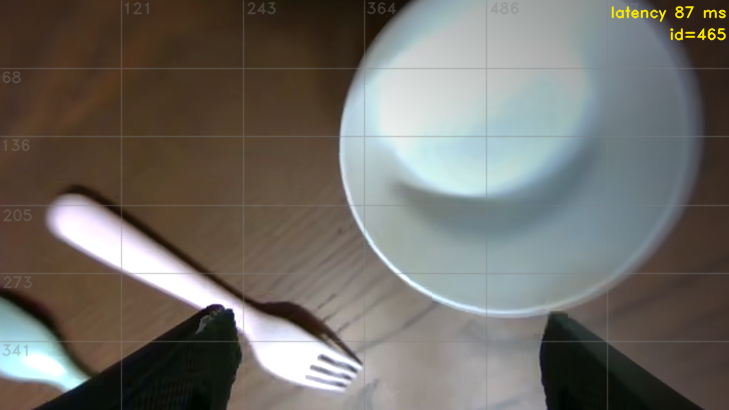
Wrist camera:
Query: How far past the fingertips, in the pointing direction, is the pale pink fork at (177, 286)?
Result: ~99 millimetres
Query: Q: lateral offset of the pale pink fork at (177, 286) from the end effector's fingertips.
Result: 96 millimetres to the left
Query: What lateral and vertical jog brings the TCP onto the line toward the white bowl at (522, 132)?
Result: 59 millimetres to the right and 7 millimetres up
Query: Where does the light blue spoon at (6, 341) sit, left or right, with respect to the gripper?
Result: left
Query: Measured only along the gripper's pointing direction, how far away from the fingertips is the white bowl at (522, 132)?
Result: ~117 millimetres
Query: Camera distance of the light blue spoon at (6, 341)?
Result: ~215 millimetres
